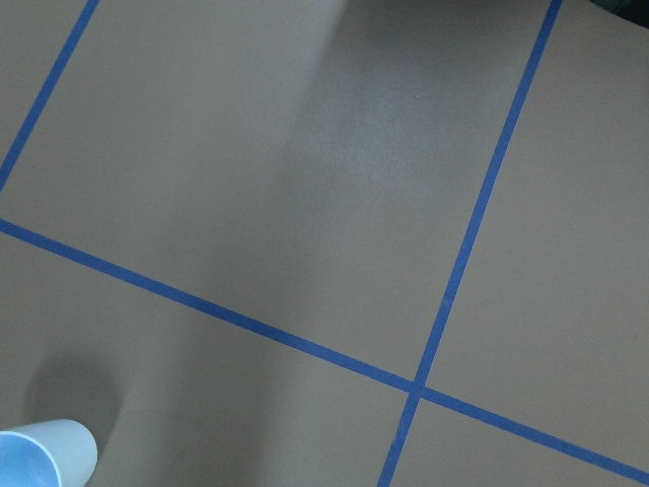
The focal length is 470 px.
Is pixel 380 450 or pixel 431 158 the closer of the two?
pixel 380 450

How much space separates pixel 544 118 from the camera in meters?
0.450

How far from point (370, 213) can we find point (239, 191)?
12.0 centimetres

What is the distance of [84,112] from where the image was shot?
42.5 centimetres

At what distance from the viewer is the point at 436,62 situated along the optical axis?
1.482ft

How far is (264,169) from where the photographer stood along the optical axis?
0.427m

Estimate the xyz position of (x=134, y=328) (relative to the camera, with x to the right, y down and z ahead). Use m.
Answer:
(-0.163, 0.074, 0.400)

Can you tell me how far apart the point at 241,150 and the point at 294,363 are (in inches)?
7.74

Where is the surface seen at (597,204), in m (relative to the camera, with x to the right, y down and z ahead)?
(0.257, -0.035, 0.440)

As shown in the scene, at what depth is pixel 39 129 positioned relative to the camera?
1.380 feet

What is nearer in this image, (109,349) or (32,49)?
(109,349)

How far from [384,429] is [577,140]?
32.5 centimetres

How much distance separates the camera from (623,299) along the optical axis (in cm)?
42.8

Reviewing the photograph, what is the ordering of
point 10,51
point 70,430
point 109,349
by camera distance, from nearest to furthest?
point 70,430 → point 109,349 → point 10,51

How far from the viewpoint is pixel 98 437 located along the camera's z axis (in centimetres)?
38.6

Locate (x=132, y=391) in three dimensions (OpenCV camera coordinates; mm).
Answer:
(-162, 125, 393)

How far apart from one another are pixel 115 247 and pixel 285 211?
152 millimetres

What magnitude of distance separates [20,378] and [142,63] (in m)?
0.297

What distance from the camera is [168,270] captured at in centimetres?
40.9

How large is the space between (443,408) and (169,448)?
23.4cm

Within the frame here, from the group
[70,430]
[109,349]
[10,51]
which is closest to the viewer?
[70,430]

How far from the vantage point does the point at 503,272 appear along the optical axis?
426mm

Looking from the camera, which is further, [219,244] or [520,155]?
[520,155]
